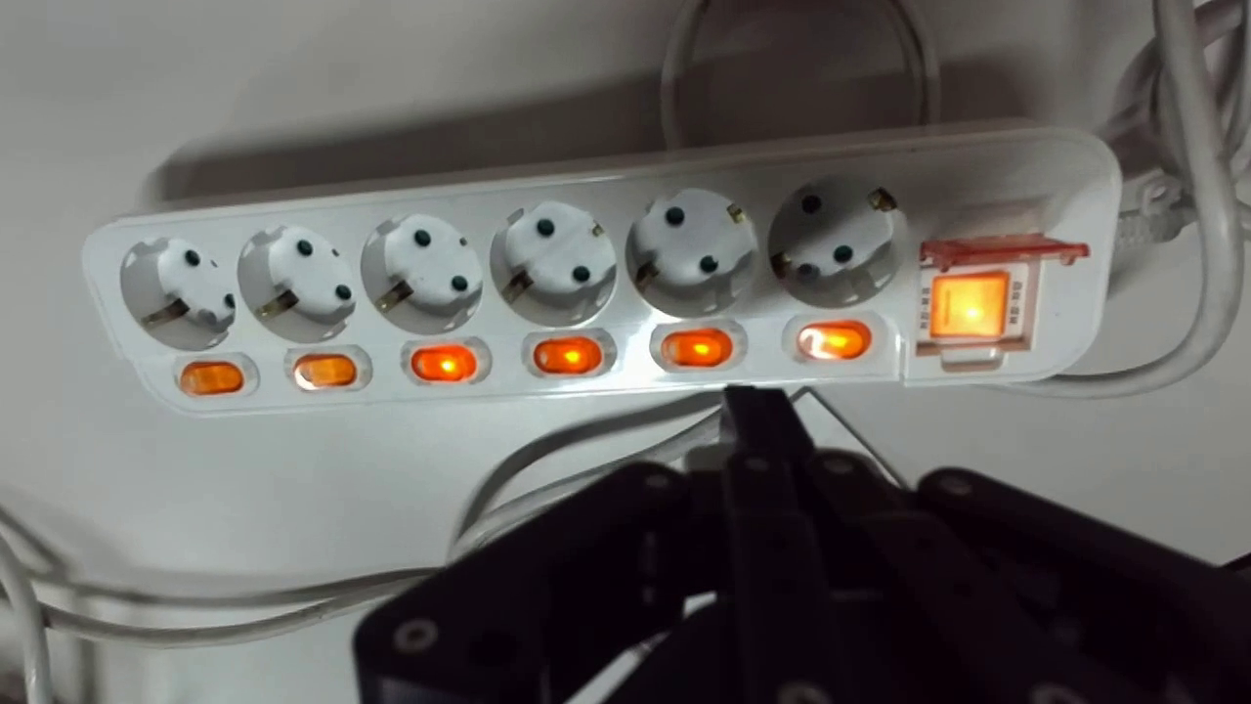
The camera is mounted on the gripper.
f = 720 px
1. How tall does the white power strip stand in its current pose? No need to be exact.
6 centimeters
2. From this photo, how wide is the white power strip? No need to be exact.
7 centimeters
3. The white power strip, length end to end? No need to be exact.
31 centimeters
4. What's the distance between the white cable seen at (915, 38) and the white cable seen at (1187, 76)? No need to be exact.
8 centimeters
